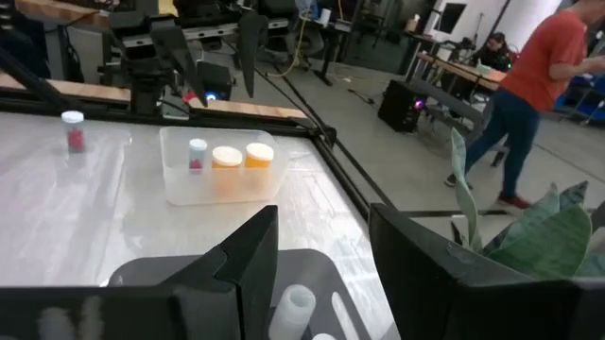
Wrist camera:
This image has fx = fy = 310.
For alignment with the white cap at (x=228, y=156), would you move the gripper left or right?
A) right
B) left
B)
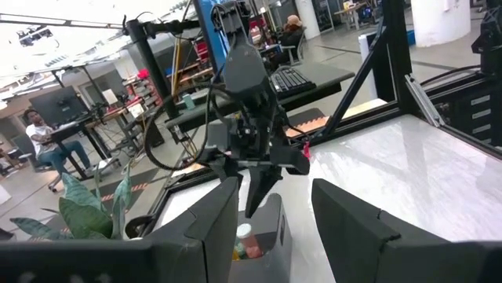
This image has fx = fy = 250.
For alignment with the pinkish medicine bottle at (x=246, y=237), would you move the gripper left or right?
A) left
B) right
A)
